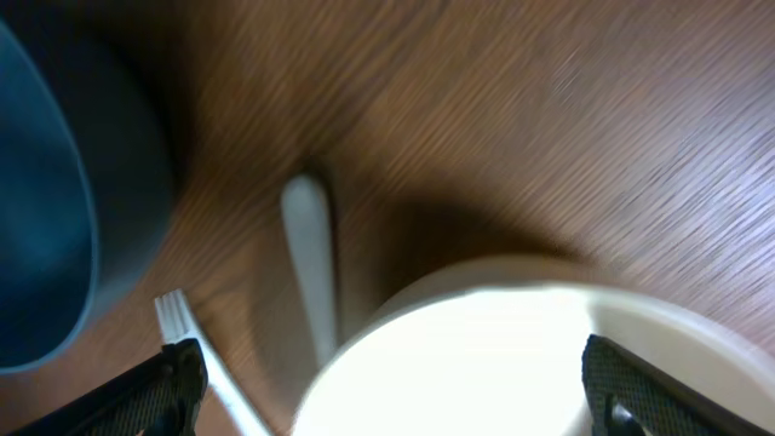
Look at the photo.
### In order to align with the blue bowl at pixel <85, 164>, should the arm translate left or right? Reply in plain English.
To bring the tool in line with the blue bowl at pixel <85, 164>, nudge it left.

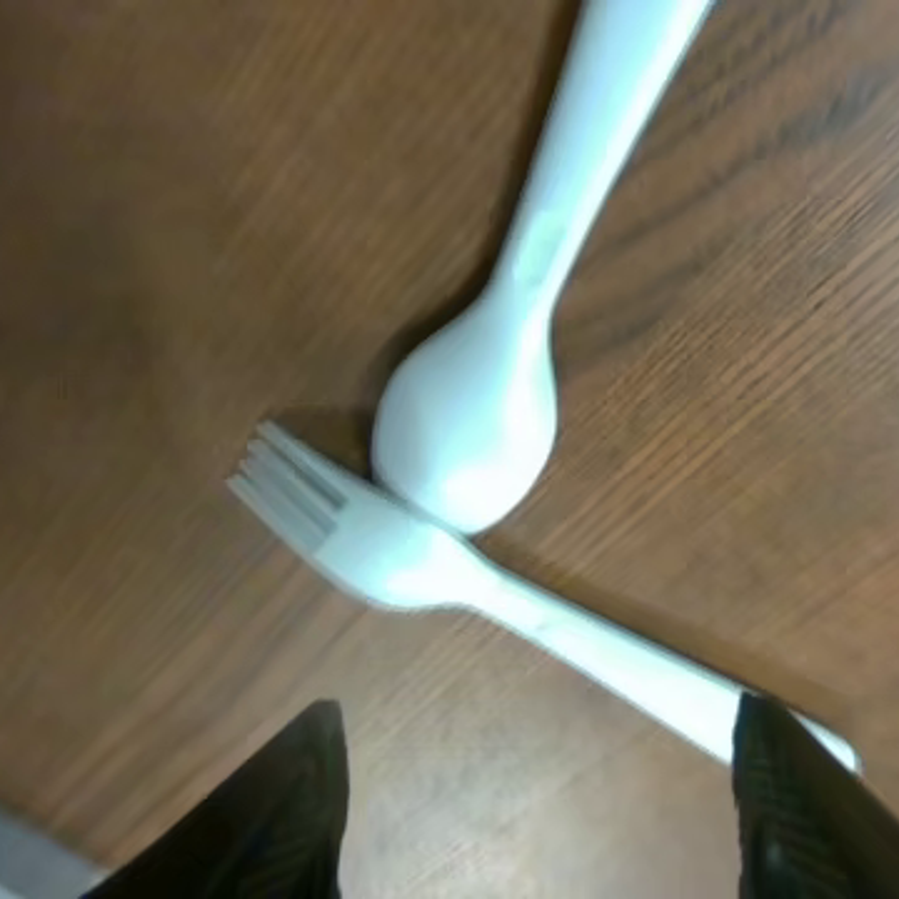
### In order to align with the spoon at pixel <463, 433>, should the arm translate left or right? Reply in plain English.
To bring the tool in line with the spoon at pixel <463, 433>, nudge it left.

